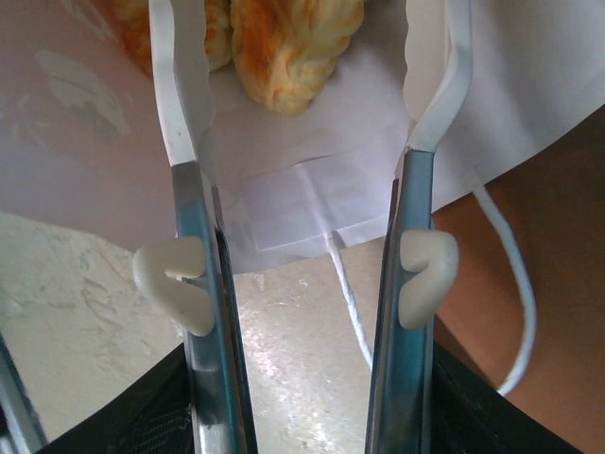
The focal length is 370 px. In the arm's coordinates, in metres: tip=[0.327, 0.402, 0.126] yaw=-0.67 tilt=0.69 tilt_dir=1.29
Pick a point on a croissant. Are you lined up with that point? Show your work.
Croissant: at (288, 42)
Spot straight below the gripper: (371, 312)
Gap right in the picture: about -0.024 m
Gap up in the picture: about 0.124 m
Picture right, in the arm's axes = (cos(yaw), sin(yaw)) = (cos(-0.67), sin(-0.67)) = (0.784, -0.621)
Picture up, in the arm's axes = (-sin(yaw), cos(yaw)) = (0.621, 0.784)
Move = gap right * picture right + gap up * picture up = -0.024 * (0.784, -0.621) + 0.124 * (0.621, 0.784) = (0.058, 0.112) m
New position = tip + move = (0.327, 0.402) + (0.058, 0.112) = (0.385, 0.514) m
Length of the move = sqrt(0.058^2 + 0.112^2) = 0.126 m
Lined up (within 0.02 m)? 0.126 >= 0.02, so no
